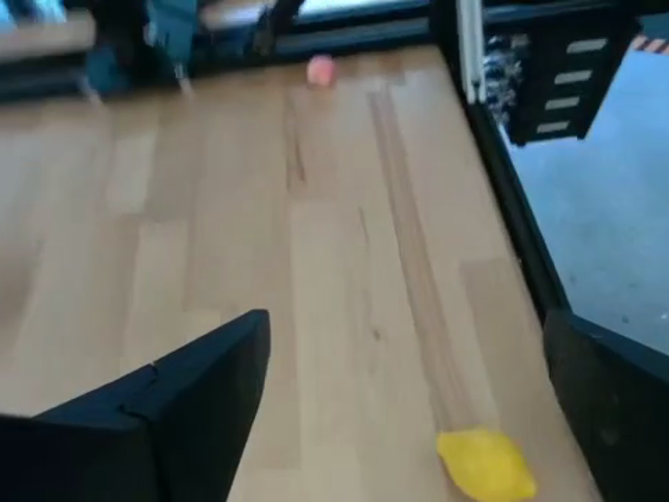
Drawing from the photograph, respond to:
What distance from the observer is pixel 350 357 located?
0.348 meters

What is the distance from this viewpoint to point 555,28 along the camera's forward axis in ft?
1.748

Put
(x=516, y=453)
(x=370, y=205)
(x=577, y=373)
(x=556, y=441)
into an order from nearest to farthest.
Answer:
(x=577, y=373) < (x=516, y=453) < (x=556, y=441) < (x=370, y=205)

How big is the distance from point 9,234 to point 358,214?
0.351 m

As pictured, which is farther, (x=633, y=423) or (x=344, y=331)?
(x=344, y=331)

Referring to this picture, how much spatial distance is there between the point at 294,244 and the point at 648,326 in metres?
1.123

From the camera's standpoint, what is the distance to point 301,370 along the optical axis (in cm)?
34.8

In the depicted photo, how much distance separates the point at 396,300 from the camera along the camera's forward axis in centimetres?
36.8

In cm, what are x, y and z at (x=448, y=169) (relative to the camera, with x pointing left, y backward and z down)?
(-11.1, -43.6, -8.0)

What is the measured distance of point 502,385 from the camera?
1.052ft

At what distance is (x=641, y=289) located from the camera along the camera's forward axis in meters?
1.177

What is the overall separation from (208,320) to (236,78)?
0.316 meters

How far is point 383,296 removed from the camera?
37.2cm

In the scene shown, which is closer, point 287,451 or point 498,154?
point 287,451

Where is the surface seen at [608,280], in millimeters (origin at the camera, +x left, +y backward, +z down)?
(-759, -1203, 83)

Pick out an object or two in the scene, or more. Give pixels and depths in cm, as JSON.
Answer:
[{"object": "yellow lemon", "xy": [485, 465], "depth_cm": 26.8}]

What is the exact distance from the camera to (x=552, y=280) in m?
0.355

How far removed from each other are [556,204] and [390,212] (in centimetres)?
114.1
